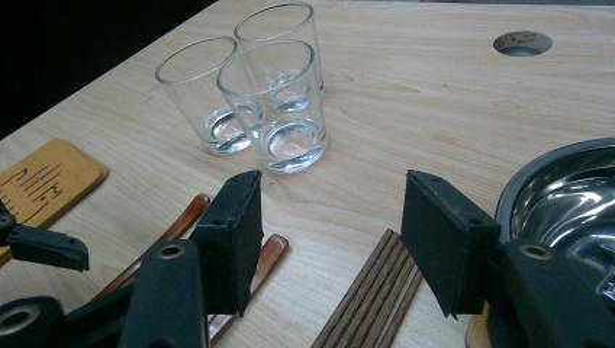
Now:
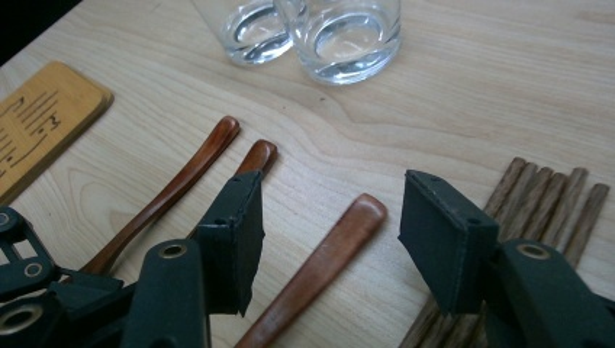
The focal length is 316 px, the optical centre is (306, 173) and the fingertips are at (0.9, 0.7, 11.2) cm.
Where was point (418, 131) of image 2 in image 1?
[333, 209]
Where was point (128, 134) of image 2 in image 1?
[120, 203]
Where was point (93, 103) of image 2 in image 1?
[92, 177]
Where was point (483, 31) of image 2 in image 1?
[380, 141]
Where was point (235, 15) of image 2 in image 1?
[211, 116]
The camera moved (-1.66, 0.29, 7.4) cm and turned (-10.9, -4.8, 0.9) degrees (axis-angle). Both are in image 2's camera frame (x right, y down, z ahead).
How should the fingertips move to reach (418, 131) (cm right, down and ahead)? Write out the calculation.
Match in image 1: (333, 209)
Lens distortion: small
Corrected for the turn = (333, 209) rotated by (10.9, 4.8, -0.9) degrees = (360, 148)
Disparity in x = 360 - 418 = -58 px
Pixels from centre = 360 - 306 = 54 px
Depth = (focal length * move right - pixels from centre * move ahead) / disparity = (316 * (-1.66) - 54 * 7.4) / (-58) = (-524.56 - 399.6) / (-58) = -924.16 / (-58) = 15.9 cm
Right of the camera = (x - centre x) * depth / focal length = (418 - 306) * 15.9 / 316 = 5.6 cm
Down from the camera = (y - centre y) * depth / focal length = (131 - 173) * 15.9 / 316 = -2.1 cm
From the fingertips = (right, down, depth) - fingertips = (5.6, -2.1, 15.9) - (0.9, 0.7, 11.2) = (4.7, -2.8, 4.7) cm
If I closed now, would that point be between the fingertips? no
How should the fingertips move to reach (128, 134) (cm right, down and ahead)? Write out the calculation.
Match in image 1: (120, 203)
Lens distortion: small
Corrected for the turn = (120, 203) rotated by (10.9, 4.8, -0.9) degrees = (154, 145)
Disparity in x = 154 - 128 = 26 px
Pixels from centre = 154 - 306 = -152 px
Depth = (focal length * move right - pixels from centre * move ahead) / disparity = (316 * (-1.66) - (-152) * 7.4) / 26 = (-524.56 - (-1124.8)) / 26 = 600.24 / 26 = 23.1 cm
Right of the camera = (x - centre x) * depth / focal length = (128 - 306) * 23.1 / 316 = -13.0 cm
Down from the camera = (y - centre y) * depth / focal length = (134 - 173) * 23.1 / 316 = -2.9 cm
From the fingertips = (right, down, depth) - fingertips = (-13.0, -2.9, 23.1) - (0.9, 0.7, 11.2) = (-13.9, -3.6, 11.9) cm
If I closed now, would that point be between the fingertips? no
